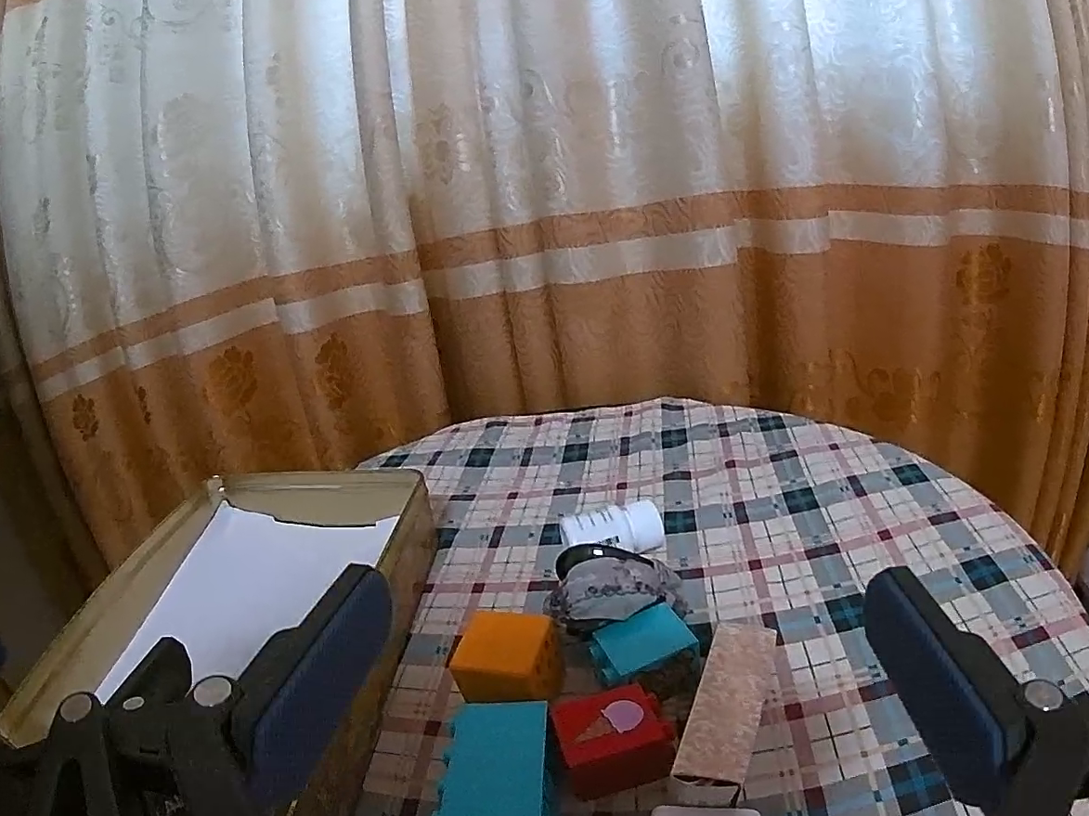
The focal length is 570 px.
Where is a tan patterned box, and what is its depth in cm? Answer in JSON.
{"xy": [728, 699], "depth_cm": 18.9}
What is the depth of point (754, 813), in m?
0.159
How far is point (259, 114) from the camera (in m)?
0.456
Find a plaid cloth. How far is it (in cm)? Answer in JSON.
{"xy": [853, 536], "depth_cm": 32.1}
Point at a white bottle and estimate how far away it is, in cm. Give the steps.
Location: (610, 525)
Opposite edges: (561, 540), (663, 523)
Apparent span = √((663 − 561)² + (540 − 523)²) = 103 px
Actual span ≈ 6.0 cm
Distance = focal length × actual span ÷ apparent span = 570 × 6.0 ÷ 103 = 33.2 cm
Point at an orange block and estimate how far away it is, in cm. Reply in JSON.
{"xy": [504, 654], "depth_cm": 22.5}
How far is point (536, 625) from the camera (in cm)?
24.1
